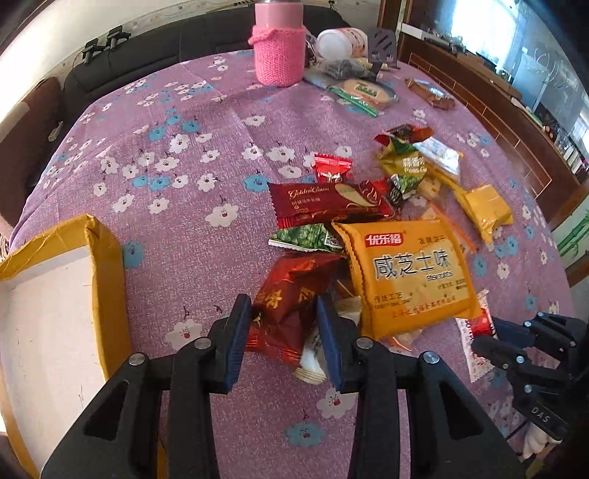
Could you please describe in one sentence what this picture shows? Black gripper fingers reach over a pile of colourful wrapped snacks on a table with a purple floral cloth, with a yellow-edged white container at the left and a pink item and other objects towards the back.
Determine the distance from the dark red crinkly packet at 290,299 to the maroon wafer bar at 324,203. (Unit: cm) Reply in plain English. They're about 6.1cm apart.
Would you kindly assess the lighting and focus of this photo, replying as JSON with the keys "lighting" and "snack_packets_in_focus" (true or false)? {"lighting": "bright enough to see the table clearly, with a very bright area at the top right", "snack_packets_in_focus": true}
